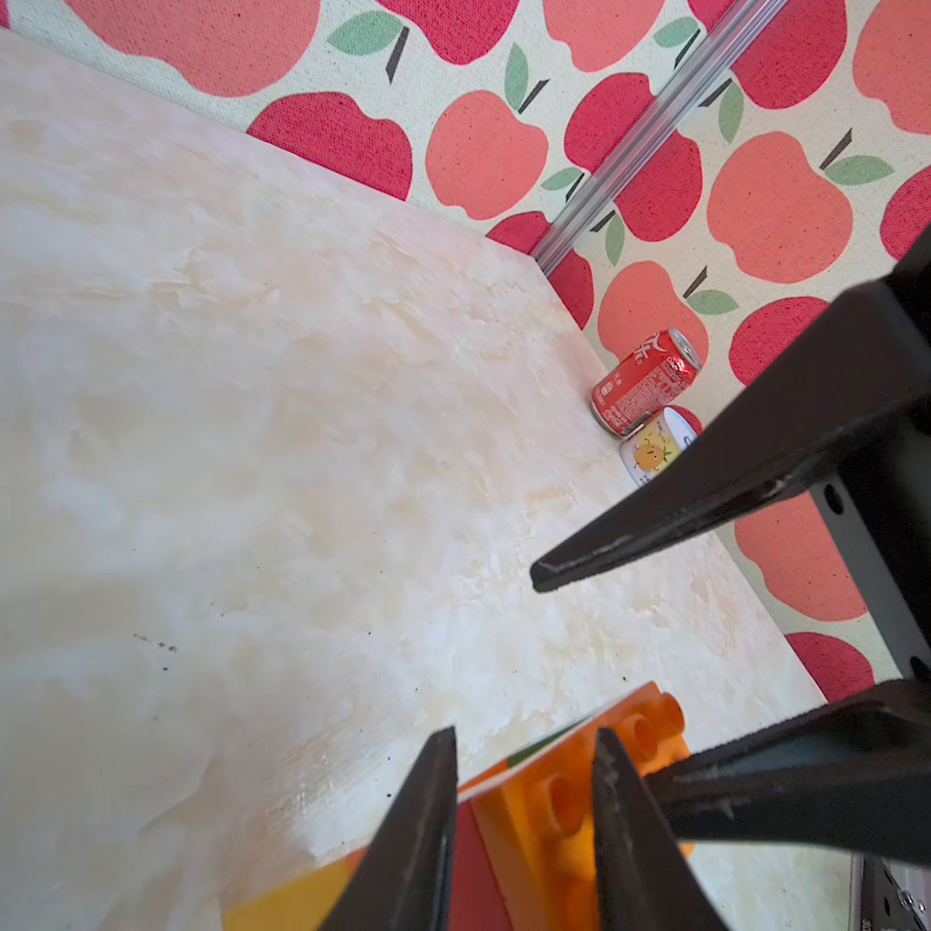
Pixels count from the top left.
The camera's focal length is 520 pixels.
end-effector offset to the lego near (550,815) = Right: 0.4 cm, down: 0.2 cm and back: 1.0 cm
